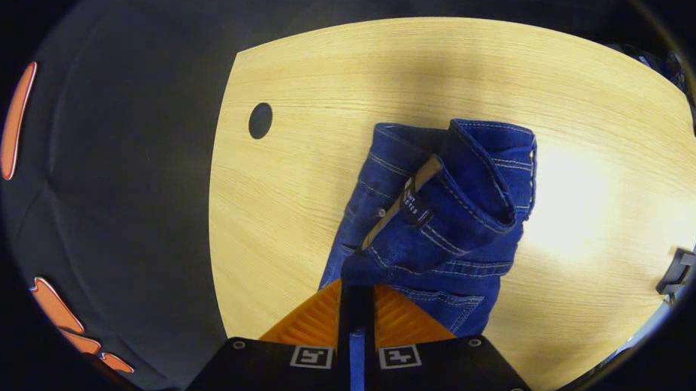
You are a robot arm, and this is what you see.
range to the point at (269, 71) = 29 cm.
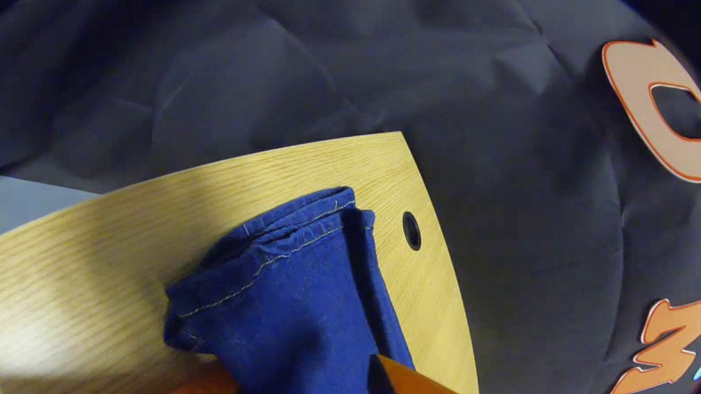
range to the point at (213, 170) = 17 cm.
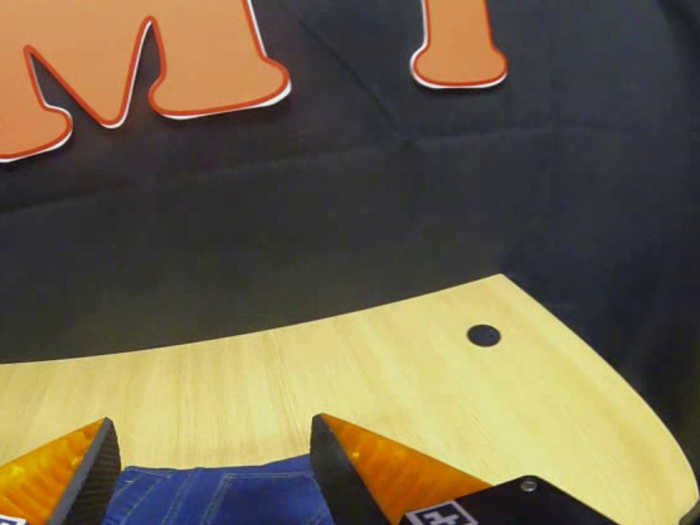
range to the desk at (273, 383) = 49 cm.
